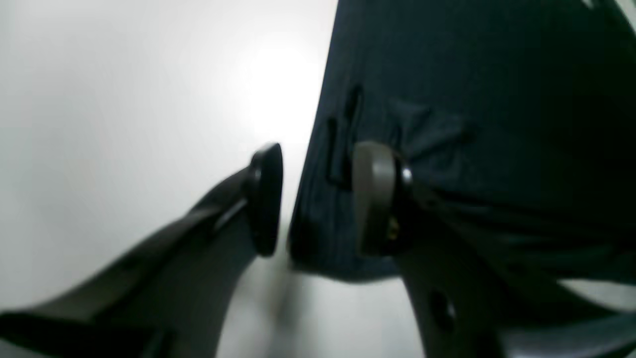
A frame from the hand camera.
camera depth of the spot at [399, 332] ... 0.19 m.
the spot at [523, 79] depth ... 0.27 m.
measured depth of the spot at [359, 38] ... 0.22 m.
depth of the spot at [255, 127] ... 0.18 m.
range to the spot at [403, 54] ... 0.23 m.
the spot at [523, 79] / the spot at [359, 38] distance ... 0.19 m.
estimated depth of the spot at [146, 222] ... 0.15 m.
